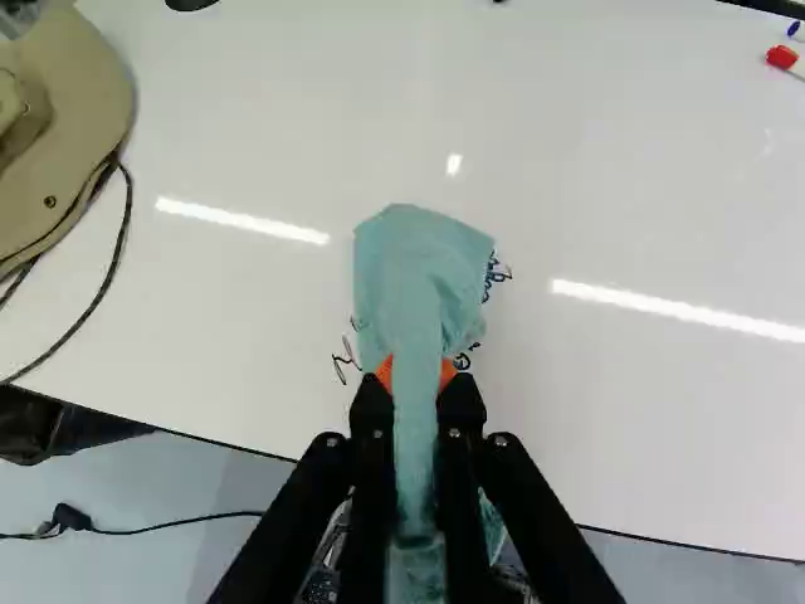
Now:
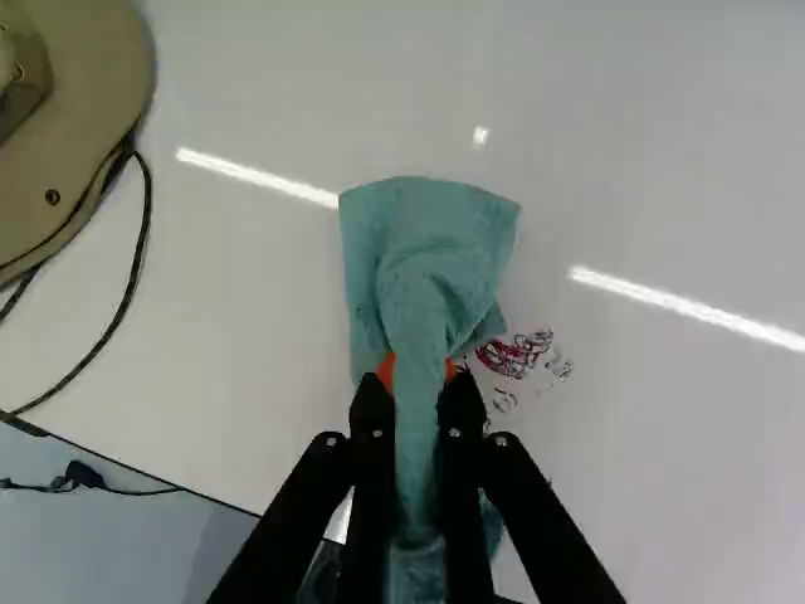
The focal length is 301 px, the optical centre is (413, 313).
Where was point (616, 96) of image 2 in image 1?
[503, 91]
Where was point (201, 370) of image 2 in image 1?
[172, 327]
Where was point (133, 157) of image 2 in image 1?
[118, 169]
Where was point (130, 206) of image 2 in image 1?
[111, 209]
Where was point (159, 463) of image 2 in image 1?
[134, 408]
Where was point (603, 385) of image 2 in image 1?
[508, 308]
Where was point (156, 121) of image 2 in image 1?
[137, 140]
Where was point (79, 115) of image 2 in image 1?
[74, 138]
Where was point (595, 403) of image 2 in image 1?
[503, 322]
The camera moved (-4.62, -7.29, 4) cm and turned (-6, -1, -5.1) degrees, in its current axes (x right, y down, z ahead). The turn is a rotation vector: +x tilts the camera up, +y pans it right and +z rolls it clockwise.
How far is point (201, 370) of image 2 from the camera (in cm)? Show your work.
Same point in image 1: (172, 327)
Lens distortion: small
Without the rotation = (172, 327) rotated by (6, 1, 5.1) degrees = (181, 274)
Disparity in y = 274 − 370 = -96 px
Pixels from centre = 274 − 313 = -39 px
Depth = (focal length × move down − pixels from centre × move ahead) ÷ disparity = (301 × (-7.29) − (-39) × 4) ÷ (-96) = (-2194.29 − (-156)) ÷ (-96) = -2038.29 ÷ (-96) = 21.2 cm
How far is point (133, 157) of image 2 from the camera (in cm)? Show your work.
Same point in image 1: (118, 169)
Lens distortion: too large to triangulate
Depth by eye ≈ 24.0 cm
